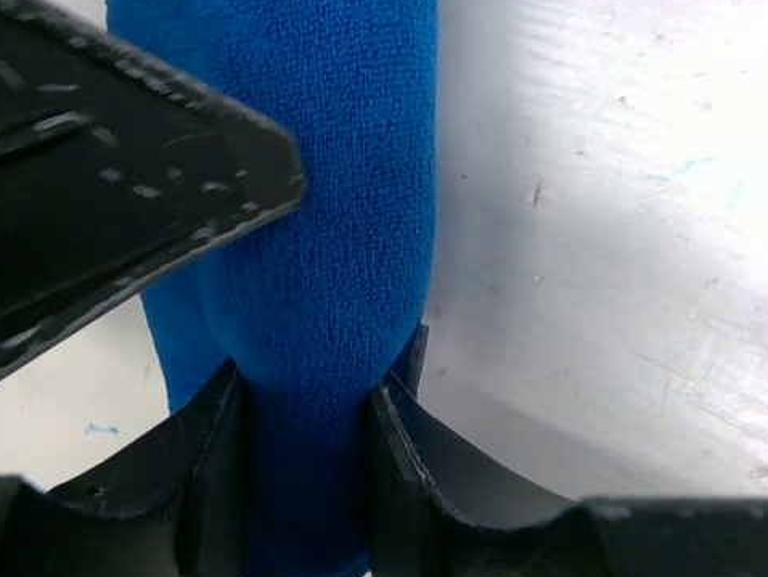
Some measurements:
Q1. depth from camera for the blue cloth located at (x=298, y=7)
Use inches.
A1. 4.1

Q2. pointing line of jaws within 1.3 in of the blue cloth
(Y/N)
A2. N.

